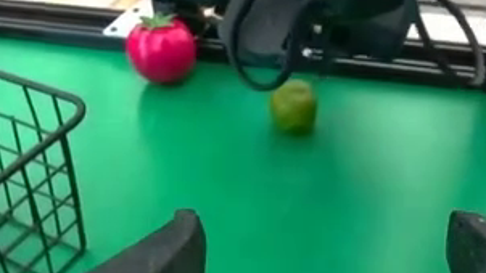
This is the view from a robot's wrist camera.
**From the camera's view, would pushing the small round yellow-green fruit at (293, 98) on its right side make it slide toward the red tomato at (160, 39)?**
Yes

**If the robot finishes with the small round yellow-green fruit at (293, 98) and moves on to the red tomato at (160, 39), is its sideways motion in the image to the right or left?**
Left

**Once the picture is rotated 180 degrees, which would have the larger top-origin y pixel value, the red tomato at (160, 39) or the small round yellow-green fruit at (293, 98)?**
The red tomato

